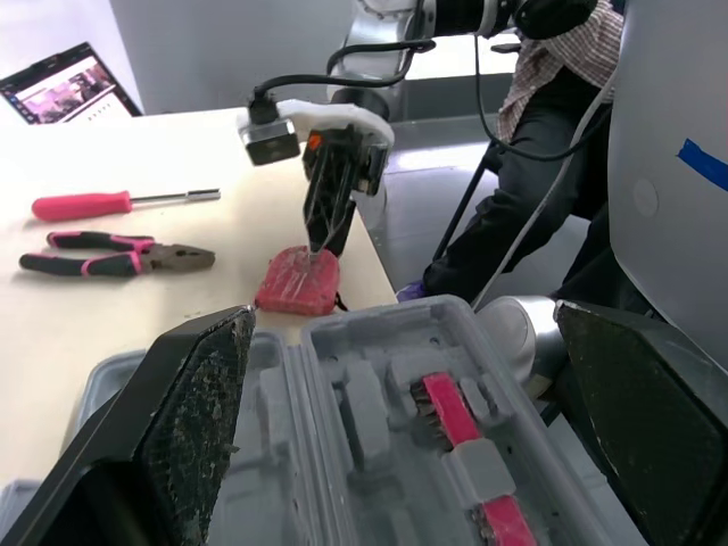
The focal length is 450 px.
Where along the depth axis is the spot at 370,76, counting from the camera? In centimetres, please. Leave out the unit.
34
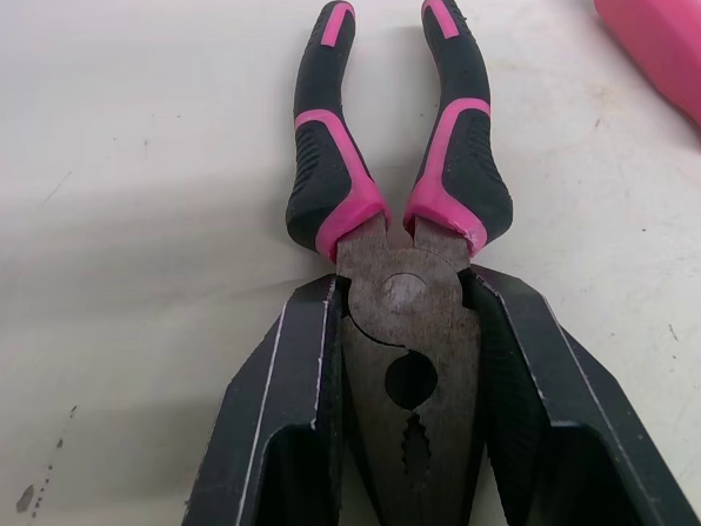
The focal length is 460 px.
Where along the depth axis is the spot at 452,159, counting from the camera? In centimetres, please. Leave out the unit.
10
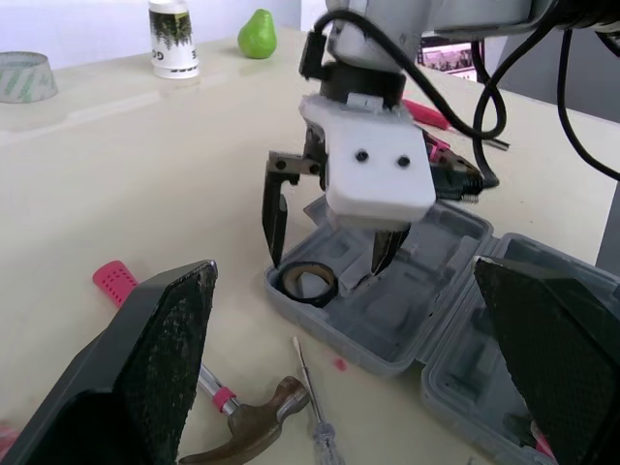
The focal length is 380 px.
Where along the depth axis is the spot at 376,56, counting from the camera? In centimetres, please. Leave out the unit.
19
